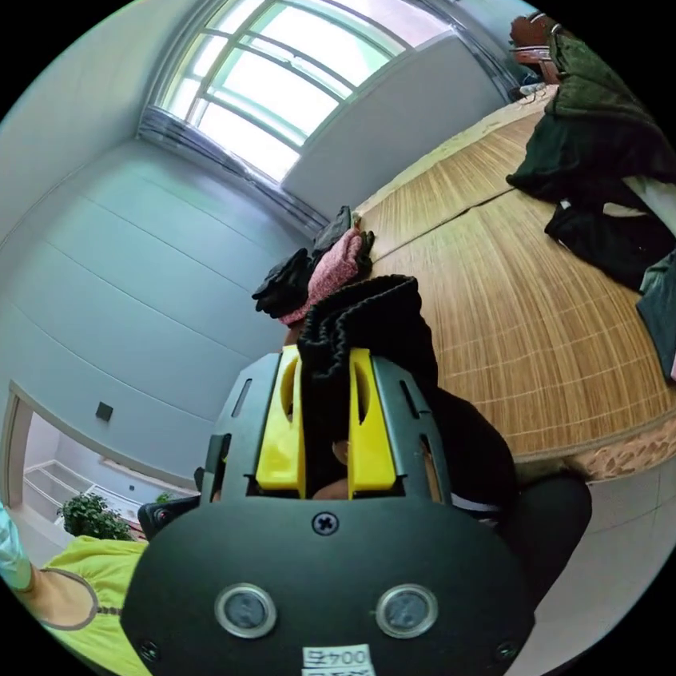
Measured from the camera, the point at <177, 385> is 1466 mm away.
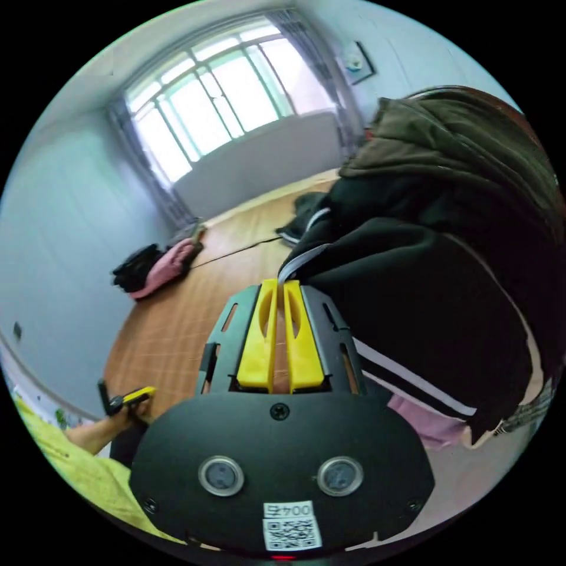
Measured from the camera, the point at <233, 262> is 733 mm away.
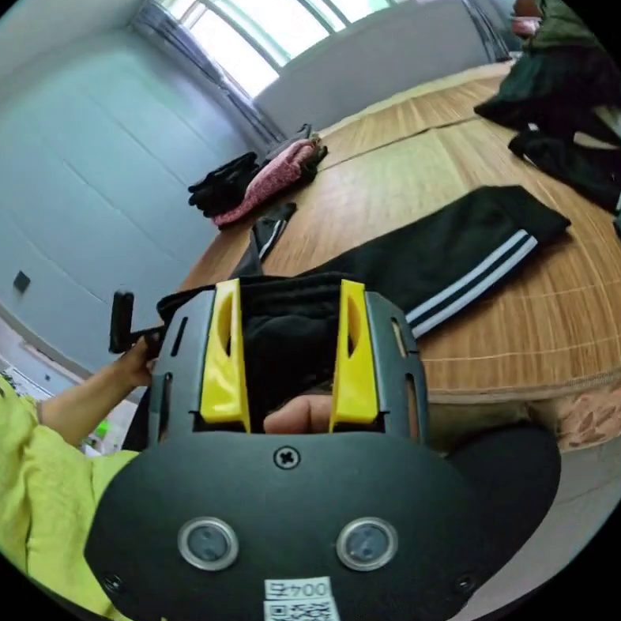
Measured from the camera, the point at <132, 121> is 977 mm away.
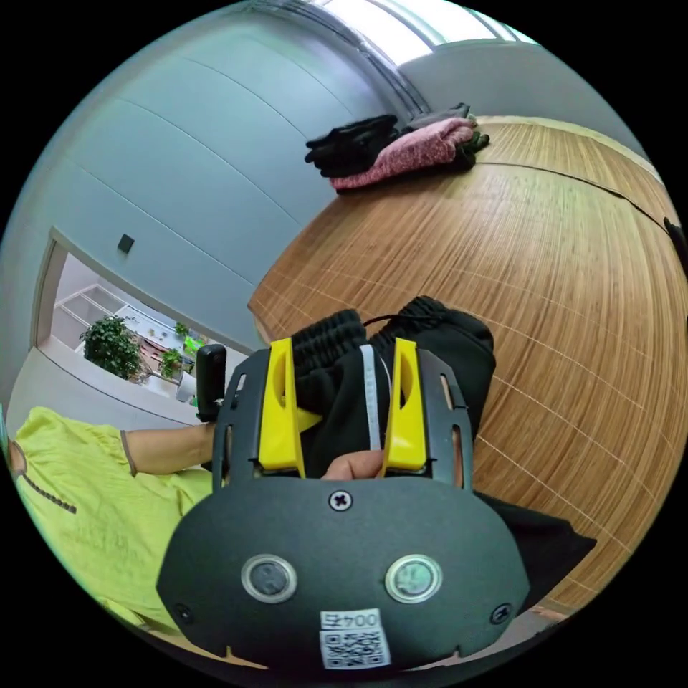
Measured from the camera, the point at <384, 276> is 393 mm away.
